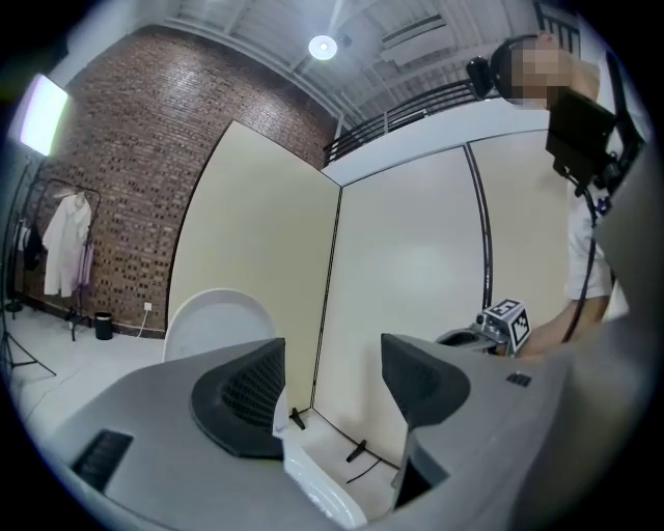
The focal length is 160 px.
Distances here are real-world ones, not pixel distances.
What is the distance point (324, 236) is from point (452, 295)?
0.789 meters

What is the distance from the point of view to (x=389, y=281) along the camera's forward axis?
75.9 cm

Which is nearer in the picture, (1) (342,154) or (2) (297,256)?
(2) (297,256)

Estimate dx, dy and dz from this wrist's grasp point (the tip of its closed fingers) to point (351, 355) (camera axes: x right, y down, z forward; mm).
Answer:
(97, 485, 709)

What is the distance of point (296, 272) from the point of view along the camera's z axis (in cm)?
87.1

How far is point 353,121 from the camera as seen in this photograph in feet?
11.479

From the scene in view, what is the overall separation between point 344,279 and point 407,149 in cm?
167.7

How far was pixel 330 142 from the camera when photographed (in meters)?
3.234

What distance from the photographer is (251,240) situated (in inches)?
27.22

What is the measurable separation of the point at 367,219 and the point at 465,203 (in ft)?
1.752

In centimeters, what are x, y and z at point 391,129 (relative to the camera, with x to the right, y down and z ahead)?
(87.9, -200.1, 184.1)

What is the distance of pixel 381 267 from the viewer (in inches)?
31.83

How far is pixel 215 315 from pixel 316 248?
2.346ft

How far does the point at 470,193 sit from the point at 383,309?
69.2cm

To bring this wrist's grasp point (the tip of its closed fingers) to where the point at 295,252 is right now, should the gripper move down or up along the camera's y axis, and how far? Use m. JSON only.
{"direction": "up", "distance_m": 0.107}

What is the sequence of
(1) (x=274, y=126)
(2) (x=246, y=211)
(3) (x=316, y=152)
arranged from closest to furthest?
(2) (x=246, y=211) → (1) (x=274, y=126) → (3) (x=316, y=152)

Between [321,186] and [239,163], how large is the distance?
53.3cm

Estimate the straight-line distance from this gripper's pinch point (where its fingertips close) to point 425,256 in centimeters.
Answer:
68.8

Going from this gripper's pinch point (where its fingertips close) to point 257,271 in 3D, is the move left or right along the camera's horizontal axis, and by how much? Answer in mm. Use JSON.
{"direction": "left", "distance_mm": 372}

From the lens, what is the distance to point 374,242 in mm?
868

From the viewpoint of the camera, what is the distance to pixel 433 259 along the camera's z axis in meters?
0.626

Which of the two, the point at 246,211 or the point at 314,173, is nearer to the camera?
the point at 246,211

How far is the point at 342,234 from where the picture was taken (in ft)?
3.460

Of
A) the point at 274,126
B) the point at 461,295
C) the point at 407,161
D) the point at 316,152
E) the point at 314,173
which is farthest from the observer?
the point at 316,152

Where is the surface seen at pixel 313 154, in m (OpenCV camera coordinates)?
(-0.404, -2.280, 2.892)

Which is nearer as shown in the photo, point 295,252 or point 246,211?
point 246,211

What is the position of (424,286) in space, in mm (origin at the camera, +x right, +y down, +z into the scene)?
(409, 110, 633)
